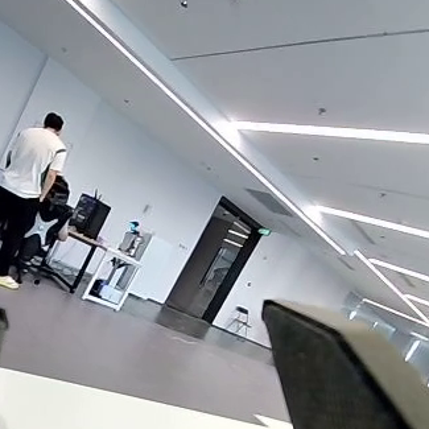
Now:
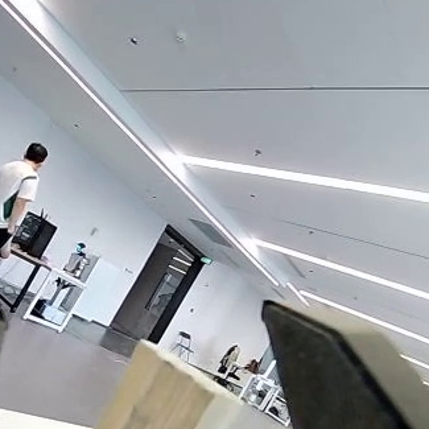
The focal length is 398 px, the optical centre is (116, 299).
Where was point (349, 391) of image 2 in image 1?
on the gripper
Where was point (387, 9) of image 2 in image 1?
out of view
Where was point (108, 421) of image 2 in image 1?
moved
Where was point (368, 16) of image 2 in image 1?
out of view
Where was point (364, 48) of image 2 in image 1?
out of view
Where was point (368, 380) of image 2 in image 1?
on the gripper
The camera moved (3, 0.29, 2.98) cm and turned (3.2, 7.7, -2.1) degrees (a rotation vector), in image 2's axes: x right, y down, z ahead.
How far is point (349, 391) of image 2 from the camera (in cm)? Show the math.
In image 1: it moves with the camera, so can't triangulate
Estimated depth ~ 6.6 cm
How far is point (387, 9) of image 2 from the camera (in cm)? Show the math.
In image 1: out of view, so can't triangulate
Estimated depth ~ 175.1 cm
